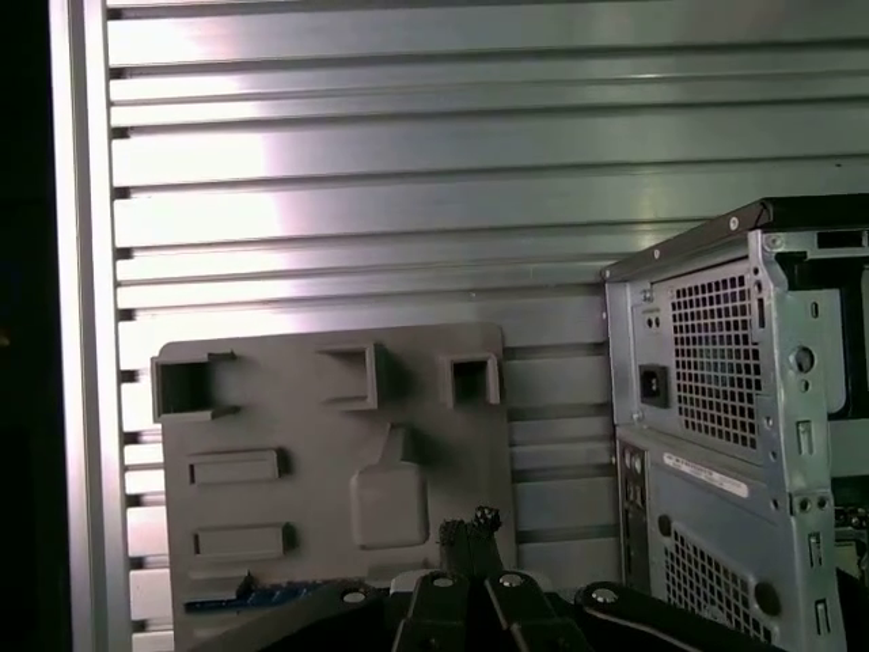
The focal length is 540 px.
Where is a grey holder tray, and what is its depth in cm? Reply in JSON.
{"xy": [314, 409], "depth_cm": 33.8}
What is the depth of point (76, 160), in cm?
34.6
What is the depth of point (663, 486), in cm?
27.7
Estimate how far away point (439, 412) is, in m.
0.34
